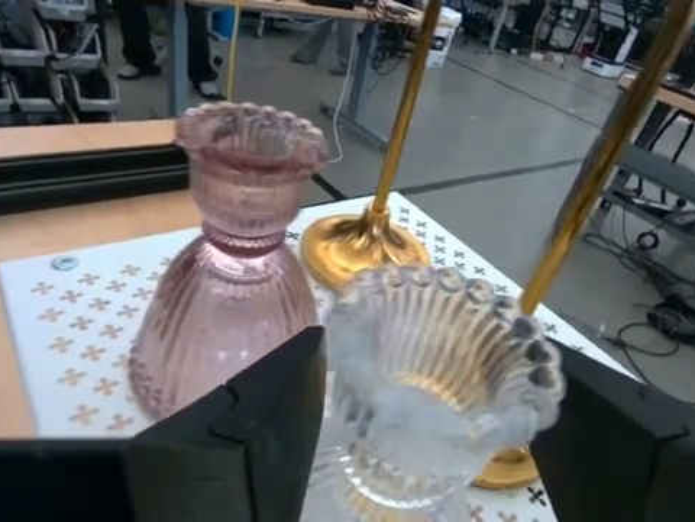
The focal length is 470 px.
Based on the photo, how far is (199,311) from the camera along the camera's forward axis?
12.8cm

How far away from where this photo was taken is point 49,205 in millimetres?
427

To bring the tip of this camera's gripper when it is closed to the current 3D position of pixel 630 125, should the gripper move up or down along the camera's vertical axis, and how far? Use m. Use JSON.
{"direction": "up", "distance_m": 0.052}

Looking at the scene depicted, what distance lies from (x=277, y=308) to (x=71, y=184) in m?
0.391

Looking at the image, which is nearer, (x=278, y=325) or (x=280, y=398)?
(x=280, y=398)

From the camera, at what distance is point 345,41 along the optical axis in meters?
3.427

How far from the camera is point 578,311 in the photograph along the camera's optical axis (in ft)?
6.366

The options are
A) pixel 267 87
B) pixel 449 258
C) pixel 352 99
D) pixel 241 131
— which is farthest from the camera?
pixel 267 87

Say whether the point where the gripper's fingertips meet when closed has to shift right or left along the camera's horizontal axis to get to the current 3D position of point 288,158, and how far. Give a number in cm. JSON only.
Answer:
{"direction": "left", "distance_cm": 2.9}

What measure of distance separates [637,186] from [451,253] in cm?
280.0

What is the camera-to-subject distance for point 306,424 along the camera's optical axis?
87 millimetres

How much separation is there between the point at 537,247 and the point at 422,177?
74.4 cm

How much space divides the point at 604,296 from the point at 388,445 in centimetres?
231.2

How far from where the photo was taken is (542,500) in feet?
0.463

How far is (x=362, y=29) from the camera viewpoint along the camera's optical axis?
2605 millimetres

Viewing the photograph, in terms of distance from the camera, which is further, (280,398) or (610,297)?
(610,297)

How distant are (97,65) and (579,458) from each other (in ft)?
6.929

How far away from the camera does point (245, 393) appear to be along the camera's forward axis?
0.072m

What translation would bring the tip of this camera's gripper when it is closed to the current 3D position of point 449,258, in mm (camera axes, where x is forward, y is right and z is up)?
(133, 37, 20)

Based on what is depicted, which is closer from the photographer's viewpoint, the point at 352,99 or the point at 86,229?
the point at 86,229

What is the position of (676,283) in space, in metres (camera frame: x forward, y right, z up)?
(2.235, 1.631, -0.112)

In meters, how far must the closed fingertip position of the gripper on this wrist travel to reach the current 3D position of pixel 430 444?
0.035

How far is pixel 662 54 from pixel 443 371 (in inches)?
3.41

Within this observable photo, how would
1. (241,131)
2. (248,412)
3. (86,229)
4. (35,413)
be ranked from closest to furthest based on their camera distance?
(248,412) < (241,131) < (35,413) < (86,229)

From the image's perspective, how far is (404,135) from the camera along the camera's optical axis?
0.200m

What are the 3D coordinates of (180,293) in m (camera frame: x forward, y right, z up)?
(0.133, -0.047, -0.009)

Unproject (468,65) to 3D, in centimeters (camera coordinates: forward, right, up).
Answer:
(484.4, 126.3, 203.0)
